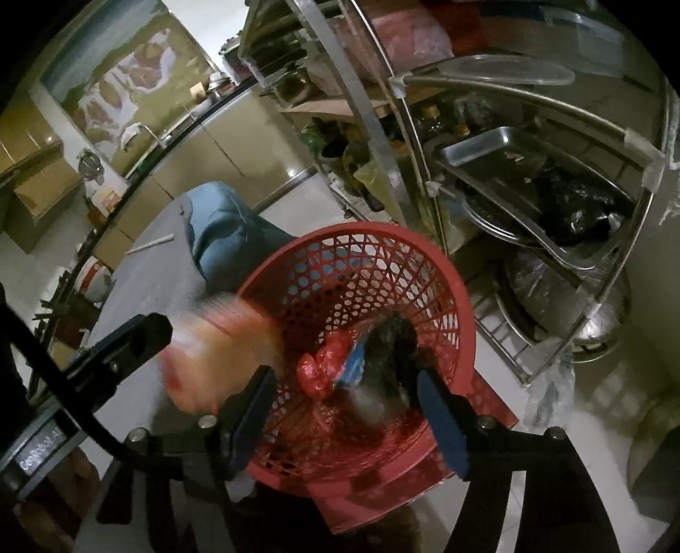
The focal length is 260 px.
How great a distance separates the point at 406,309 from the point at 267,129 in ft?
4.793

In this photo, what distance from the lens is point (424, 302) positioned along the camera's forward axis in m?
0.246

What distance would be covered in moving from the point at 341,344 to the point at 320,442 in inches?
4.46

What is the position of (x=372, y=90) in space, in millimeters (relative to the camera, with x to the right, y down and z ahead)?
(57, -410, 391)

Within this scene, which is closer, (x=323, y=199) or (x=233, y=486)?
(x=233, y=486)

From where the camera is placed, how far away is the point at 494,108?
18.04 inches

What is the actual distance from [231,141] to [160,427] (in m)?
1.527

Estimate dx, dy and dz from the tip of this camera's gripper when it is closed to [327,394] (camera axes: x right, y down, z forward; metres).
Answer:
(-0.020, 0.071, 0.154)

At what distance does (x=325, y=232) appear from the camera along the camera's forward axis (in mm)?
262

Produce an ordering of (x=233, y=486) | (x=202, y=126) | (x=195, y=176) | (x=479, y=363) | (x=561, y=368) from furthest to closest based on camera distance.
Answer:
(x=195, y=176)
(x=202, y=126)
(x=479, y=363)
(x=561, y=368)
(x=233, y=486)

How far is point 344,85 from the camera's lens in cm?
27.7

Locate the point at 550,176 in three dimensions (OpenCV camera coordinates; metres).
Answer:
(0.256, -0.152, 0.221)

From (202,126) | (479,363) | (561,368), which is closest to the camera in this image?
(561,368)

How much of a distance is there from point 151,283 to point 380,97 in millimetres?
461

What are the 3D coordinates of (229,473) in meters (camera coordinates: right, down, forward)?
(-0.034, 0.053, 0.060)

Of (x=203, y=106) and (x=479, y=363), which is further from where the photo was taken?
(x=203, y=106)

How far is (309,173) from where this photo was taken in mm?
1514

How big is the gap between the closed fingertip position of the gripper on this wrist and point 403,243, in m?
0.135

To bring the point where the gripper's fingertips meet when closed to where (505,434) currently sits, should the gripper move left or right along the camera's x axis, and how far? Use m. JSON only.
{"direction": "right", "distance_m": 0.052}

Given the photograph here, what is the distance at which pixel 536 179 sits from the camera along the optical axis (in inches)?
9.58

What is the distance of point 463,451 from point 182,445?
8.8cm

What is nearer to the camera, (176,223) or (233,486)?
(233,486)

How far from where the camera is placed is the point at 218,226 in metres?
0.278

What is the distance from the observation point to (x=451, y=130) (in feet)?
1.713

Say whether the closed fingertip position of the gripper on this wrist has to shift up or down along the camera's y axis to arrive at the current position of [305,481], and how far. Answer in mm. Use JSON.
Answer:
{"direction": "down", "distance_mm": 85}

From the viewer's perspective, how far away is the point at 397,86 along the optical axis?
24.9cm

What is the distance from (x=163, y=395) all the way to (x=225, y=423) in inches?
6.26
